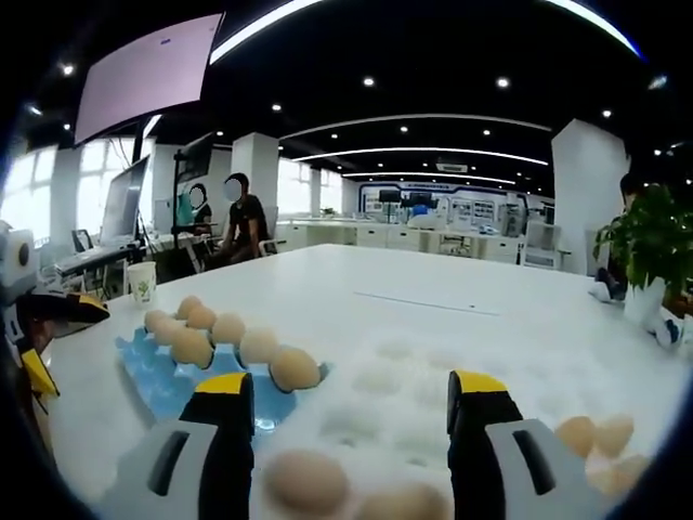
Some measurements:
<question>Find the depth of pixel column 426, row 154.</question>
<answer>16.4 ft</answer>
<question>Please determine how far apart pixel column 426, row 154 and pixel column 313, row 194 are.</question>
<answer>10.1 ft</answer>
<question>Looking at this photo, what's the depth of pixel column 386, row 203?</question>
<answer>18.5 ft</answer>
